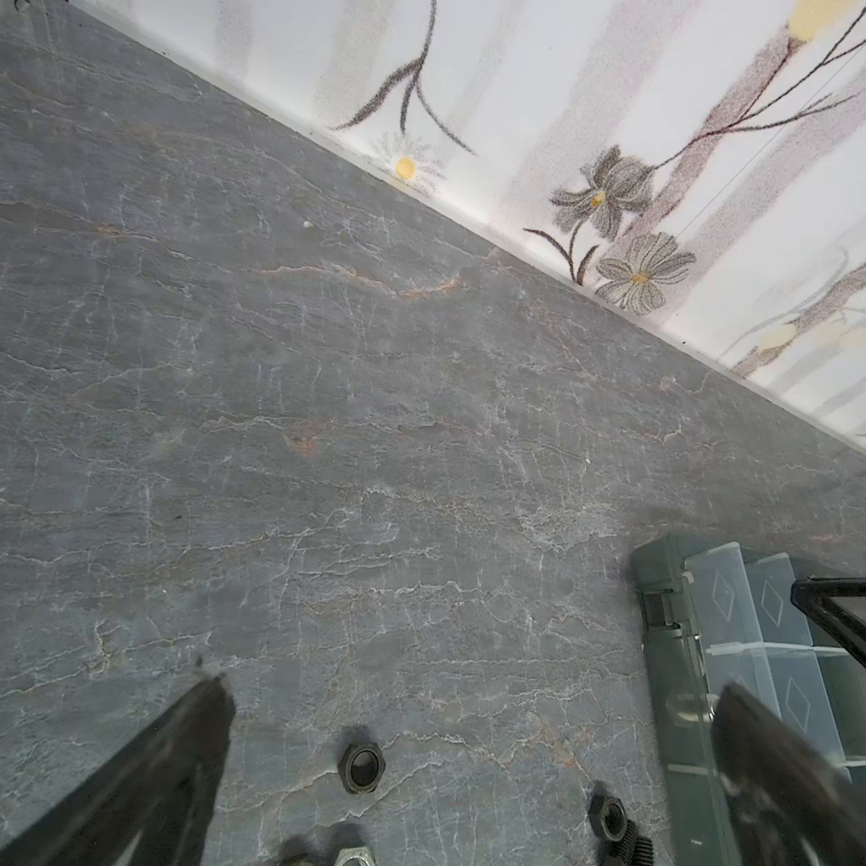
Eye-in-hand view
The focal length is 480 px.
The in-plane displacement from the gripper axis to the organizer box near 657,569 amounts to 0.146 meters to the right and 0.168 meters down.
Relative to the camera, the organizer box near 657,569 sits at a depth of 0.369 meters.
